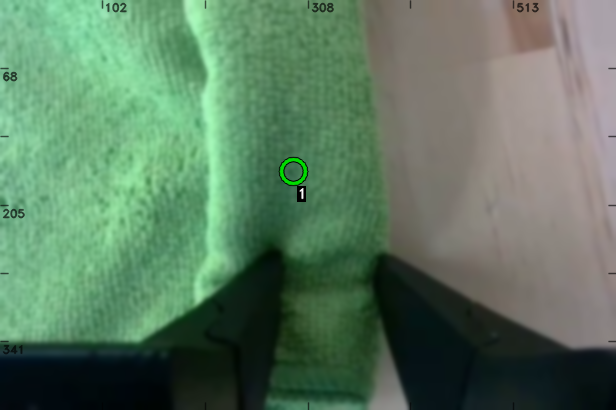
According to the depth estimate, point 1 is 98 millimetres from the camera.
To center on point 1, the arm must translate left.
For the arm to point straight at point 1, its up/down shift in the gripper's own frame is 31 millimetres up.
